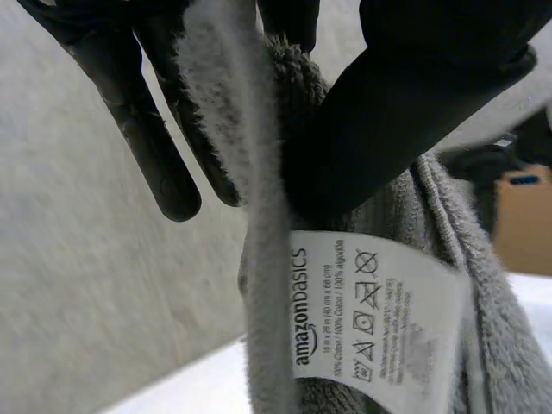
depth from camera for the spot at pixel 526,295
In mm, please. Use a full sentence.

The spot at pixel 526,295 has a depth from the camera of 631 millimeters.

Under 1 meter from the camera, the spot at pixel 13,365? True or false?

true

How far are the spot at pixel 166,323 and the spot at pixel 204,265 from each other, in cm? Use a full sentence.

A string stretched from the spot at pixel 166,323 to the spot at pixel 204,265 would measure 14.1 centimeters.

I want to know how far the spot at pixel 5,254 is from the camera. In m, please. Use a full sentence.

The spot at pixel 5,254 sits 0.559 meters from the camera.

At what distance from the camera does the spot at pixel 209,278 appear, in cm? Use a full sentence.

From where the picture was taken, the spot at pixel 209,278 is about 73.9 centimeters away.

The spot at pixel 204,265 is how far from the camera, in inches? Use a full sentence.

From the lens, the spot at pixel 204,265 is about 28.9 inches away.

